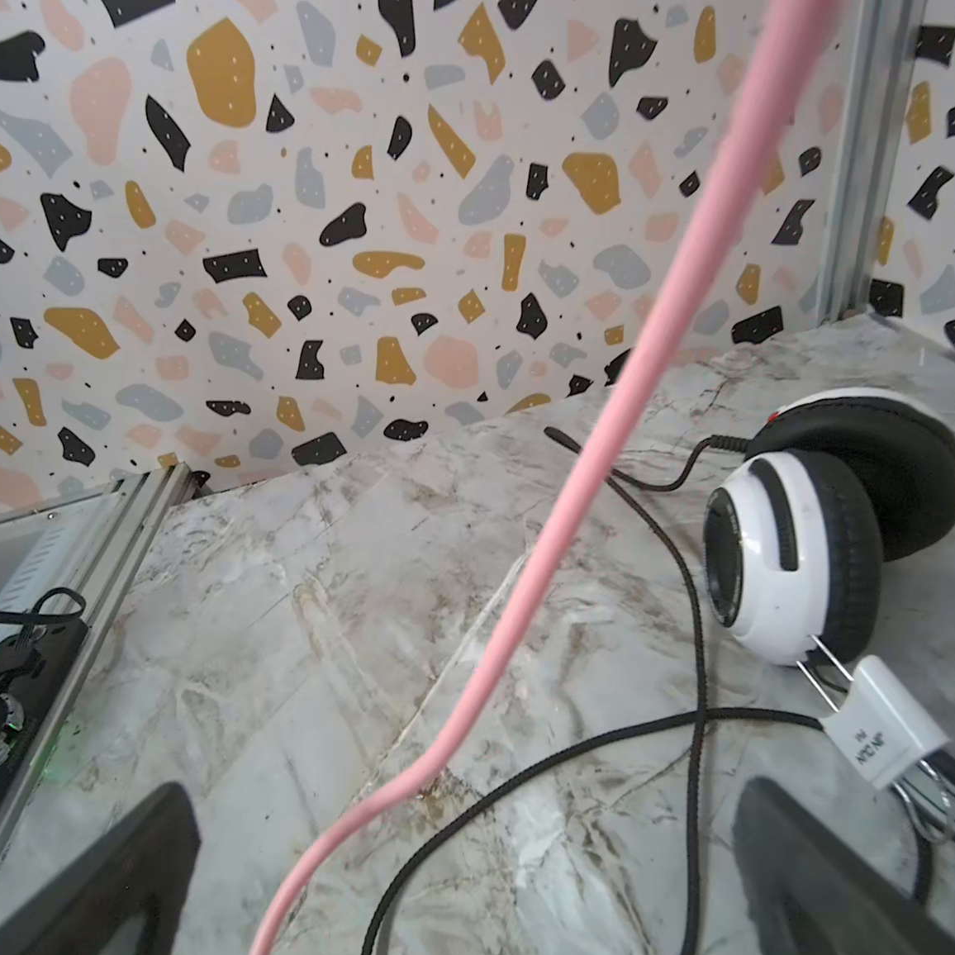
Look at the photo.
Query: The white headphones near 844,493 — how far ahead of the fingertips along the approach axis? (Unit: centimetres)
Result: 15.2 centimetres
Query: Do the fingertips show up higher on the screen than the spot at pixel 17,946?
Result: yes
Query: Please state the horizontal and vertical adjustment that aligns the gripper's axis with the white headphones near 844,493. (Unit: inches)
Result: right: 6.6 inches, down: 0.9 inches
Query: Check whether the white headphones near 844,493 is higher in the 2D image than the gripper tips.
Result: yes
